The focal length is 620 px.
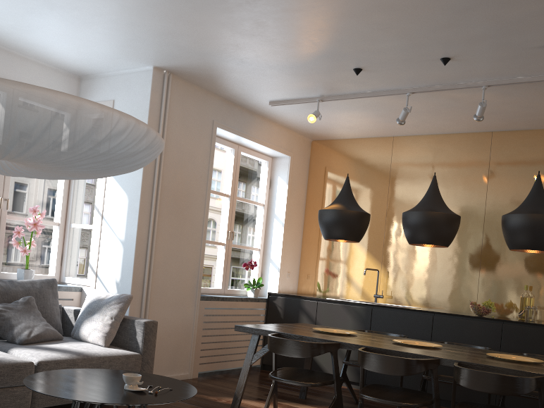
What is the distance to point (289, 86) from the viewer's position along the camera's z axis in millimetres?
5731

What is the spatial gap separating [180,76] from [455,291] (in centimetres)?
357

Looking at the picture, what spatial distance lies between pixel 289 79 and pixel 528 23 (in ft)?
6.75

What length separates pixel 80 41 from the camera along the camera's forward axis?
502cm

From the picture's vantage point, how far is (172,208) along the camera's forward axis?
18.7 ft

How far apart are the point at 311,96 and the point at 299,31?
1533 millimetres

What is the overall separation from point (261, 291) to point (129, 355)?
303cm

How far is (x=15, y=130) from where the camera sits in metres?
2.16

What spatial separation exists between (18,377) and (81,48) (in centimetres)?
278

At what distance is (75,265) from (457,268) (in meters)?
26.9

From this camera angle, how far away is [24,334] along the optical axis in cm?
423

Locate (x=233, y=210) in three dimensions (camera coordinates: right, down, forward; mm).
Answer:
(-426, 72, 6892)

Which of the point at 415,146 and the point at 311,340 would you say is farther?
the point at 415,146

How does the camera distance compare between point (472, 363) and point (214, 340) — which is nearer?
point (472, 363)

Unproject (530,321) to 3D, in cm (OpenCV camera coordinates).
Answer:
(239, 109, 583)

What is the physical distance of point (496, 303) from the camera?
21.0ft

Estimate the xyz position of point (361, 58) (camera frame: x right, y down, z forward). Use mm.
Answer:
(672, -1094, 4901)

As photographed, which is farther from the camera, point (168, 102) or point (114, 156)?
point (168, 102)

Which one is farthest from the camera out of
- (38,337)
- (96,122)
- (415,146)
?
(415,146)

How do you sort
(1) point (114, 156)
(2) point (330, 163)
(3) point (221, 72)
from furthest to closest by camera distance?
(2) point (330, 163) > (3) point (221, 72) > (1) point (114, 156)

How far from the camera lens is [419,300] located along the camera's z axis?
682 centimetres

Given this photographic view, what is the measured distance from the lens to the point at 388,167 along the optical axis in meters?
7.26

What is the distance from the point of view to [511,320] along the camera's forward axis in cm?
570
